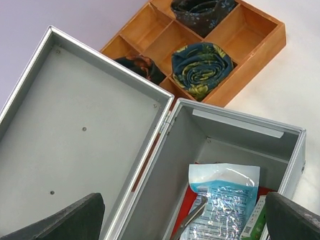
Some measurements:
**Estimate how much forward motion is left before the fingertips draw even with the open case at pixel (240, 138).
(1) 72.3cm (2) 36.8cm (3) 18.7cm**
(3) 18.7cm

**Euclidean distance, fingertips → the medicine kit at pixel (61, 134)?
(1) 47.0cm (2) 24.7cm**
(2) 24.7cm

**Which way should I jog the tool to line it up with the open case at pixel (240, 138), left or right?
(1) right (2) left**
(1) right

